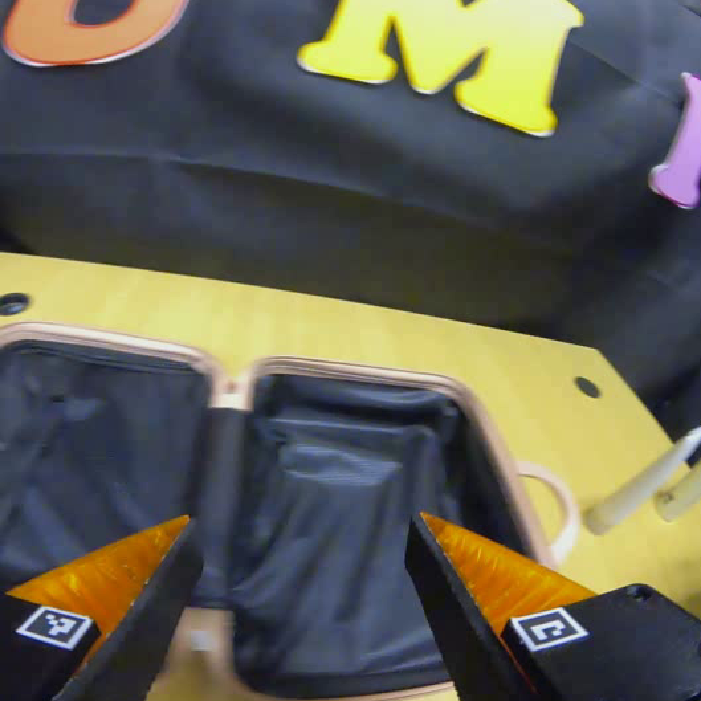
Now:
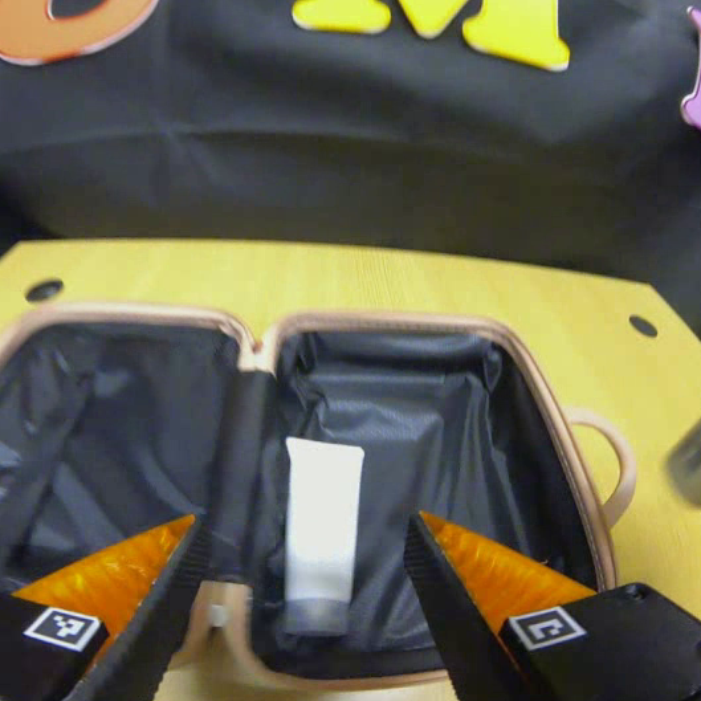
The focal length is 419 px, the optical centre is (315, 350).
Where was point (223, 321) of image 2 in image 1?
[197, 357]
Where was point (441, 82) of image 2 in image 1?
[428, 140]
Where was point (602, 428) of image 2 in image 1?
[547, 480]
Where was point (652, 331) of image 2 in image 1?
[596, 392]
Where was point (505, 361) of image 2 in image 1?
[460, 415]
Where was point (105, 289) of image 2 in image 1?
[74, 311]
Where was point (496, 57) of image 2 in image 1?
[484, 119]
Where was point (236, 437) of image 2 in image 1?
[213, 468]
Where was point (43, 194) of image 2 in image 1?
[21, 204]
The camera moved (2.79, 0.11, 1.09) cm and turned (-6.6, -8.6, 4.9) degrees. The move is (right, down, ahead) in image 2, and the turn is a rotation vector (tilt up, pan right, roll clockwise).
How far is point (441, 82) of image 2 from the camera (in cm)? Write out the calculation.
Same point in image 1: (428, 140)
Lens distortion: too large to triangulate
Estimated depth: about 37.1 cm
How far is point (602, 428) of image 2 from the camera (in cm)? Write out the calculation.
Same point in image 1: (547, 480)
Lens distortion: too large to triangulate
Estimated depth: about 35.4 cm
